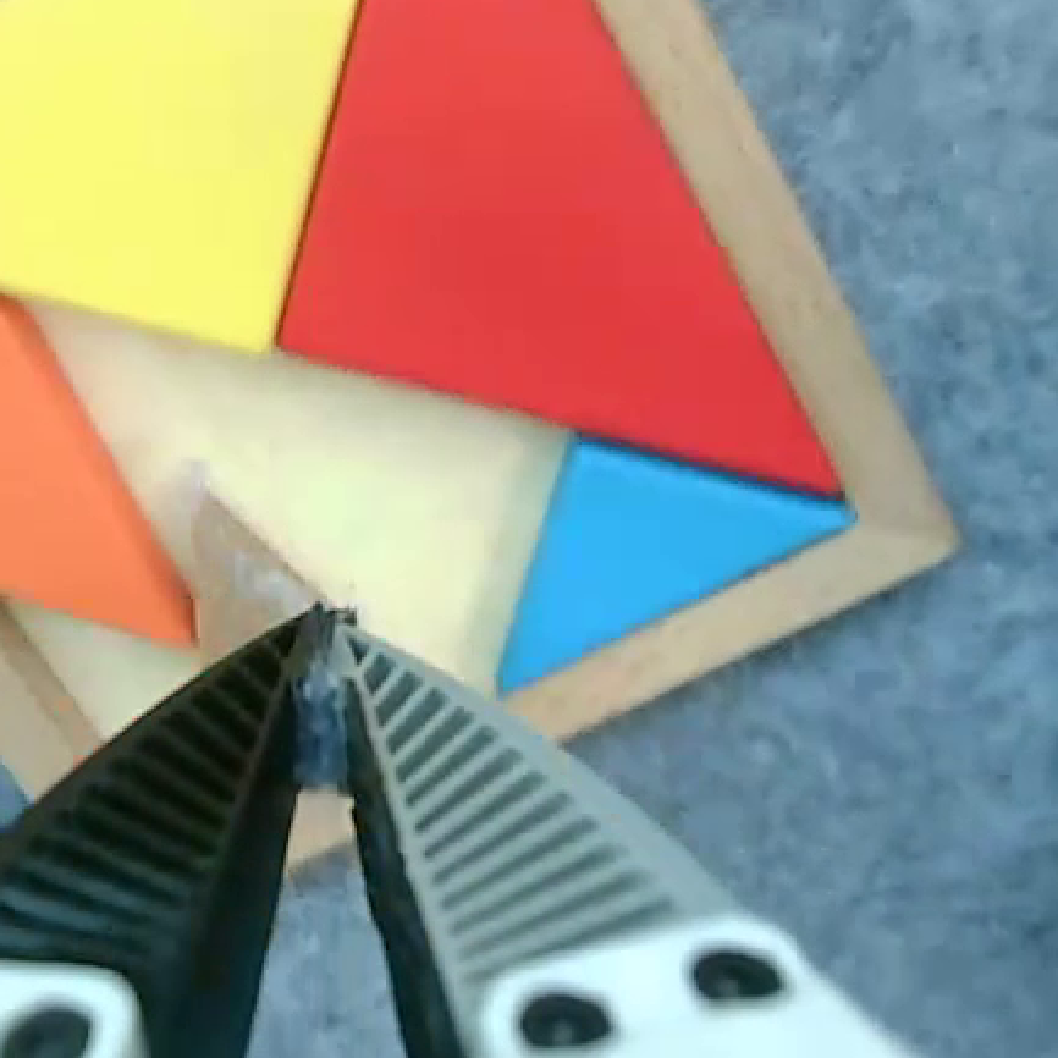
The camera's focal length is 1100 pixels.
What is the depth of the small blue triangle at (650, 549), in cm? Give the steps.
Actual size ≈ 2.3 cm
Edge pixels: (598, 443), (679, 607)
Apparent size = √((679 − 598)² + (607 − 443)²) = 183 px
Distance = focal length × actual size ÷ apparent size = 1100 × 2.3 ÷ 183 = 13.8 cm
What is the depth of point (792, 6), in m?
0.12
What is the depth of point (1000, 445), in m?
0.14
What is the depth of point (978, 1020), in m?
0.16
